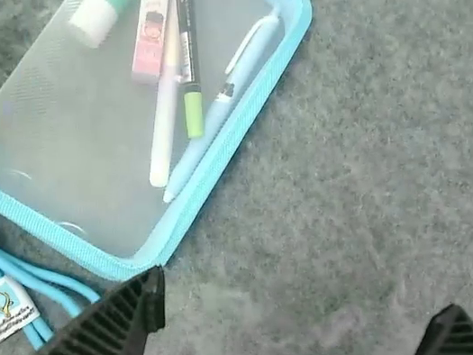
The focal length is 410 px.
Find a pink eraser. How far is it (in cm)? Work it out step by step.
Location: (150, 40)
Edges: (136, 38), (162, 41)
Size in the image = √((162 − 136)² + (41 − 38)²) = 26 px
Physical size ≈ 1.5 cm
Depth = focal length × physical size / size in the image = 410 × 1.5 / 26 = 23.7 cm
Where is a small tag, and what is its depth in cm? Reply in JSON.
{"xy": [3, 308], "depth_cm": 22.5}
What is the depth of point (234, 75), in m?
0.255
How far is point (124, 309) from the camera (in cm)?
11.0
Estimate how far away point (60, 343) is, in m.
0.093
